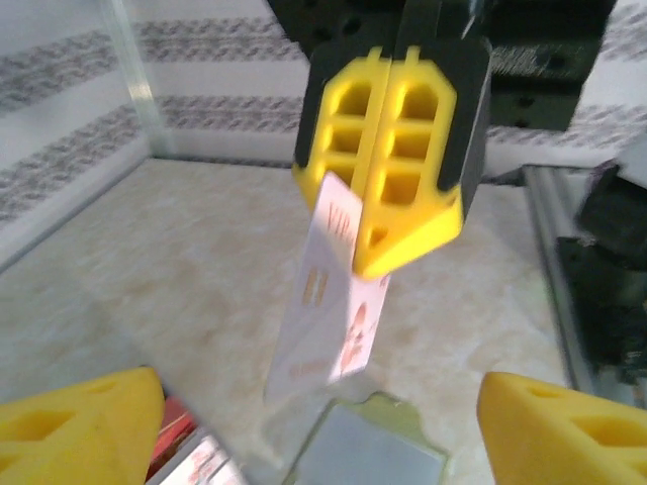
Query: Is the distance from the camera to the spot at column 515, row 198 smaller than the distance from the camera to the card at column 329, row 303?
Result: No.
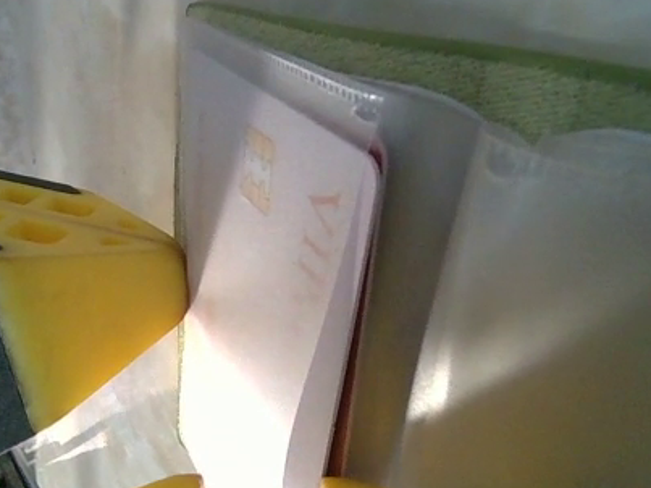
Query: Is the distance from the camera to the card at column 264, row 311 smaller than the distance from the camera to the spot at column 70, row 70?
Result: Yes.
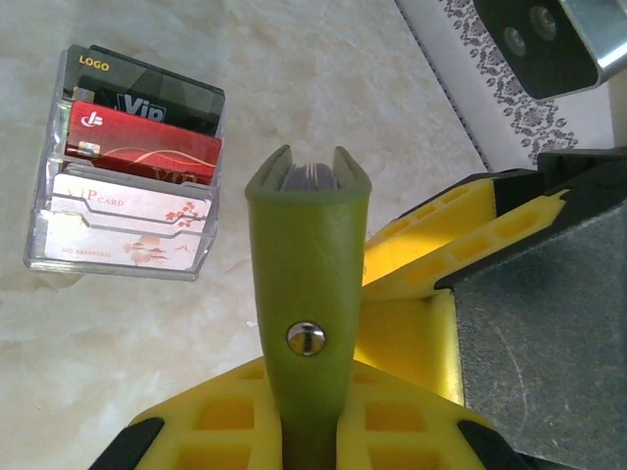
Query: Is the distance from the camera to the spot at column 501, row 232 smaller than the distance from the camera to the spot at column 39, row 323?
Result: Yes.
